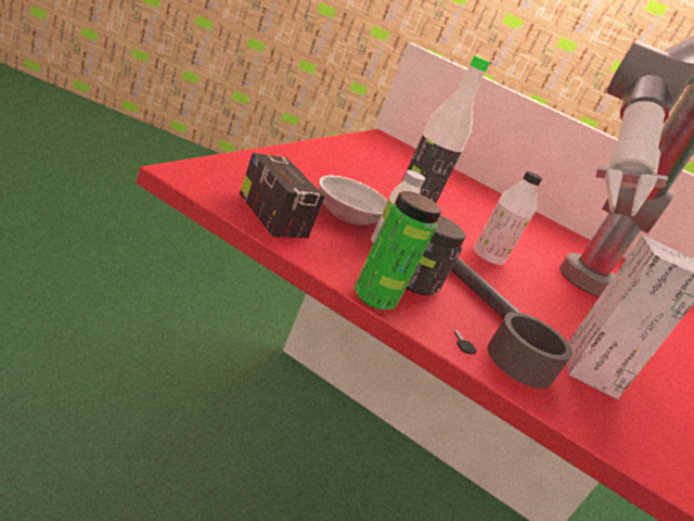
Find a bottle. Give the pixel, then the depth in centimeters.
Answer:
[509, 220], 97.8 centimeters

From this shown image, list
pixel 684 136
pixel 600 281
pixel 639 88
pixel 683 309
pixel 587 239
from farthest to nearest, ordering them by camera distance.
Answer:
1. pixel 587 239
2. pixel 600 281
3. pixel 684 136
4. pixel 639 88
5. pixel 683 309

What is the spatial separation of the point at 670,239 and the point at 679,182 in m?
0.133

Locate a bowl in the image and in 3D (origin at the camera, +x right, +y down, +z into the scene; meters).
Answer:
(352, 198), at (0.010, -0.109, 0.986)

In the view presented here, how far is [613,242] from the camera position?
103.9cm

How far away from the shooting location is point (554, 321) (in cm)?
89.6

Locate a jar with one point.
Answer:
[397,250]

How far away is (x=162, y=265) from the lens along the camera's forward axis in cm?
209.7

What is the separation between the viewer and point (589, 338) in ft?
2.465

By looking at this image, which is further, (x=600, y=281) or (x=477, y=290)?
(x=600, y=281)

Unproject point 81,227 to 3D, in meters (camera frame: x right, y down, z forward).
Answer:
(-0.994, -0.124, 2.113)

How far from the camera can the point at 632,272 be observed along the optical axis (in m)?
0.715

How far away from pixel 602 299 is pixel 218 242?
6.077ft

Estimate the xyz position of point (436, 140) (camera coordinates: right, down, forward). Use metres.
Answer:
(0.153, -0.205, 0.964)

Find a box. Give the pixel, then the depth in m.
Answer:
[632, 317], 0.710 m

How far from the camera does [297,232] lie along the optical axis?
2.636ft

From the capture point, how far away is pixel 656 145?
747 millimetres

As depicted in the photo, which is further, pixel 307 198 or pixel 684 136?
pixel 684 136

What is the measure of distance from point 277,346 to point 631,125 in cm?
141.3

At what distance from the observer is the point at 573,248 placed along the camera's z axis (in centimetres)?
128.4

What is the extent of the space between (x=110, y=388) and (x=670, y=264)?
4.511 feet
